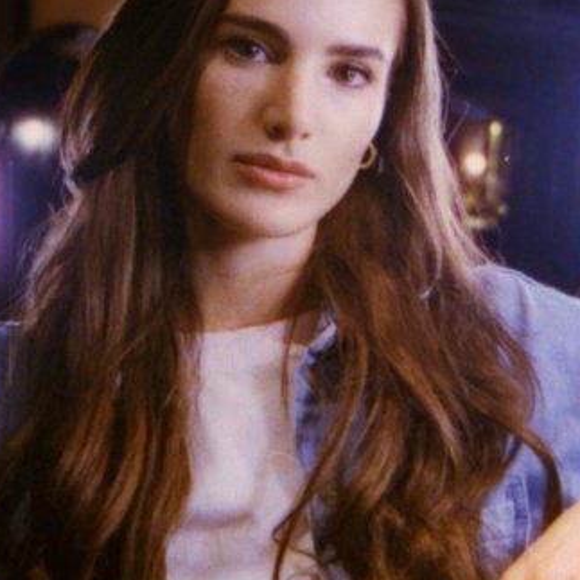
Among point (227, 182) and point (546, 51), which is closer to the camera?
point (227, 182)

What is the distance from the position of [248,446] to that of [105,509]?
12cm

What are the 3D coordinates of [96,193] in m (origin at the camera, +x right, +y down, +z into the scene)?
(-0.15, -0.07, 1.30)

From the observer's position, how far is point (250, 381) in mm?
1247

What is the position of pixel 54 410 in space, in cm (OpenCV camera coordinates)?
(-17, 9, 122)

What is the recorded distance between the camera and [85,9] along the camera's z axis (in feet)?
8.54

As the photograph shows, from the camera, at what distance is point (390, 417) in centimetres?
121

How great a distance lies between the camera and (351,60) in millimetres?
1241

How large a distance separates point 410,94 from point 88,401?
334mm

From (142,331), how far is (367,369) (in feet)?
0.55

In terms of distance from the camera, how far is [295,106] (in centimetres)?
122

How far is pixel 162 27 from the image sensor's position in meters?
1.24

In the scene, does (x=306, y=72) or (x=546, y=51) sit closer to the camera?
(x=306, y=72)

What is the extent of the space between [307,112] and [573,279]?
0.60m

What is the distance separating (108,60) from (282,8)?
0.49ft

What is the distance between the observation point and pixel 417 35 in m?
1.28

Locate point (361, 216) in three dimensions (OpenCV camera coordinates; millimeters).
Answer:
(55, -56, 1303)

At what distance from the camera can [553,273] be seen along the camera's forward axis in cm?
179

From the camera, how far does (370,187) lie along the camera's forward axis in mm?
1312

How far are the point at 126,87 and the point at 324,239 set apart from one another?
19 centimetres
